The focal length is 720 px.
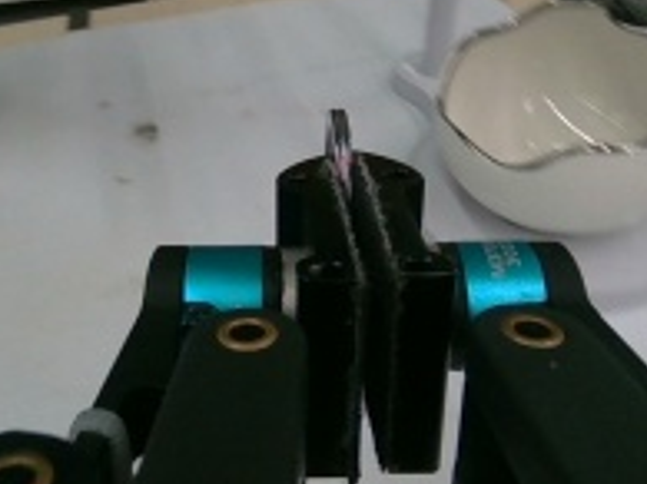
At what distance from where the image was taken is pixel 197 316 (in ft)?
0.288

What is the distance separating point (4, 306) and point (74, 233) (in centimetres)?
6.2

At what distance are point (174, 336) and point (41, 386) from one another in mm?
287

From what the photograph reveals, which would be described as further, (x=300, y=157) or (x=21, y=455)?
(x=300, y=157)

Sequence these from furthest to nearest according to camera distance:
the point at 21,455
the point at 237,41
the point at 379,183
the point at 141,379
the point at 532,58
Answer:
the point at 237,41
the point at 532,58
the point at 379,183
the point at 141,379
the point at 21,455

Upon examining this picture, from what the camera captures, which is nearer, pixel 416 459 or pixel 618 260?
pixel 416 459

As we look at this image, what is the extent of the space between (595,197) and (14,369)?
29.0cm

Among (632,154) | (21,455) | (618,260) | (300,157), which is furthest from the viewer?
(300,157)

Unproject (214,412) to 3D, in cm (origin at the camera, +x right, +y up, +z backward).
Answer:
(-0.9, -1.4, -6.1)

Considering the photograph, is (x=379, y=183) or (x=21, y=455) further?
(x=379, y=183)

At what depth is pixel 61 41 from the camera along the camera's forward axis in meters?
0.605

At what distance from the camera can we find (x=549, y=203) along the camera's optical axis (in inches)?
14.00

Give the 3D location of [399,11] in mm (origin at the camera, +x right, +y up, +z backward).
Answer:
(68, 208, -642)

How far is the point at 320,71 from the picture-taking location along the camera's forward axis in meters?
0.561

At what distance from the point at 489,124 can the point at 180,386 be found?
0.387m

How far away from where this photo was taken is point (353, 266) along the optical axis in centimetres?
8.5

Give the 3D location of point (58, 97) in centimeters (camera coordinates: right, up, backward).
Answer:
(-20.5, 11.1, -53.6)

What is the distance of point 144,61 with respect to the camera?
1.889 feet

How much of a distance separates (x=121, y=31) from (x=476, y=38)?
1.126 feet

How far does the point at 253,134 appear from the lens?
496 millimetres

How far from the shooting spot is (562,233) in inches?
14.95

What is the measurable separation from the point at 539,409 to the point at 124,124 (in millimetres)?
482

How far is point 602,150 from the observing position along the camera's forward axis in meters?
0.330
